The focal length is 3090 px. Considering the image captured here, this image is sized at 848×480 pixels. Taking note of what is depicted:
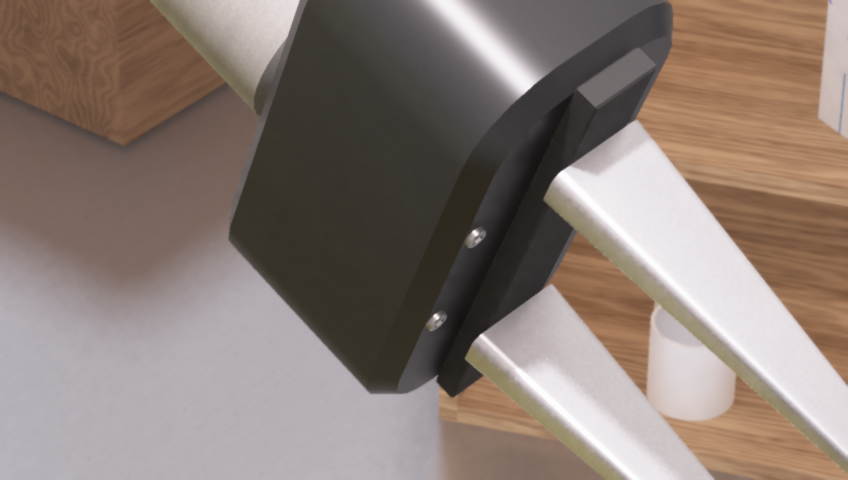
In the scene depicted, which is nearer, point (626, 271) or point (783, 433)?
point (626, 271)

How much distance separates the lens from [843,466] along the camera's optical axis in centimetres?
60.0

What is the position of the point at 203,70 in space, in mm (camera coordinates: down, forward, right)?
(-166, 3021, -216)

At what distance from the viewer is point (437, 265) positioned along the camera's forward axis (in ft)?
2.06

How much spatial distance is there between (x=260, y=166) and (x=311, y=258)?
0.074 ft

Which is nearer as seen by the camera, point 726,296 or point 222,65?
point 726,296

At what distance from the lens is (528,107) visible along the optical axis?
592 millimetres

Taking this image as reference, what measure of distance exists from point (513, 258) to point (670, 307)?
0.05 meters

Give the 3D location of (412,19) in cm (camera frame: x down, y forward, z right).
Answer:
(-4.3, 59.8, -0.2)

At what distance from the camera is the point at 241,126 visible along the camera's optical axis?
3.00 meters

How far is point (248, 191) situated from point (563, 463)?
1917mm

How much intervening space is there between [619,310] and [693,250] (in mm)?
2114

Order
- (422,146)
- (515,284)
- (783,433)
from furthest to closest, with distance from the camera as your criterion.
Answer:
(783,433)
(515,284)
(422,146)

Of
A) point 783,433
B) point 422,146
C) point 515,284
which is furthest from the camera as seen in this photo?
point 783,433

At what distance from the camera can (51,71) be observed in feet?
9.77

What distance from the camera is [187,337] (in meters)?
2.71

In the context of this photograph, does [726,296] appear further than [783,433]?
No

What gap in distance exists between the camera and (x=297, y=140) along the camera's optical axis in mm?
640

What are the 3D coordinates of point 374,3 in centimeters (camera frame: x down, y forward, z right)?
(-4.6, 60.0, -1.0)

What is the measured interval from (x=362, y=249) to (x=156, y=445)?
6.429ft

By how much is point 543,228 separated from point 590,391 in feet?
0.15

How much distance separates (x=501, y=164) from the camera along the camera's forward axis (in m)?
0.60

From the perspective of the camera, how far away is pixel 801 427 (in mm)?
601
